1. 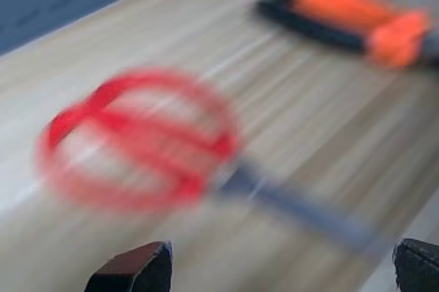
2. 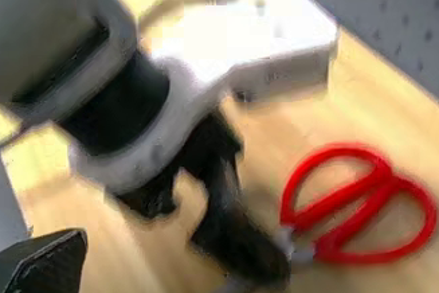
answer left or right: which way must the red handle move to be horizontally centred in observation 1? right
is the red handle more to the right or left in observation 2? right
